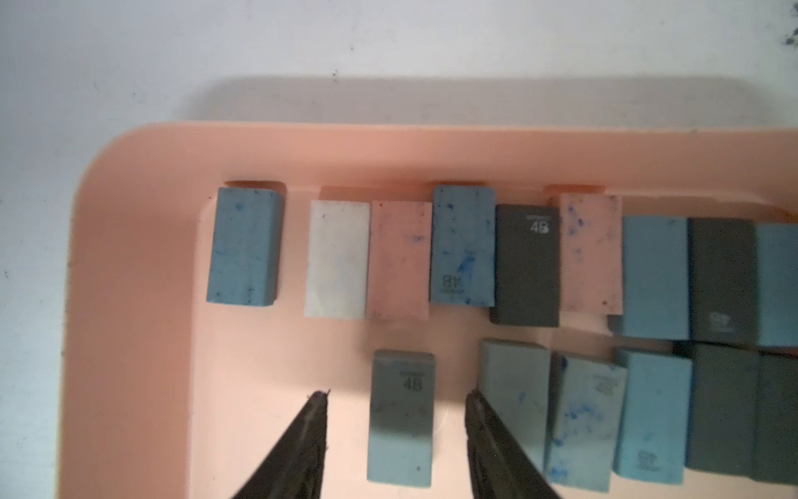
Query: In this photo, would you say the eraser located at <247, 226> is down or up from the salmon-pink storage box located at <192, 378>?
Result: up
Query: Is the measured width of the eraser below 0.42 inches? Reply YES or NO.
Result: NO
